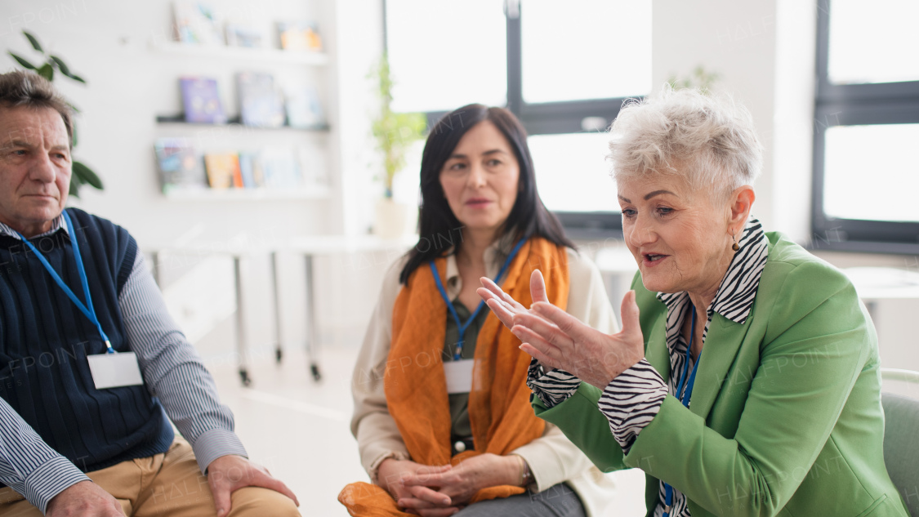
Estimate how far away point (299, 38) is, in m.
5.664
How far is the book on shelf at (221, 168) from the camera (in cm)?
530.5
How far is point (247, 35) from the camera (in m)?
5.383
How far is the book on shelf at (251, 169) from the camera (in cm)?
543.0
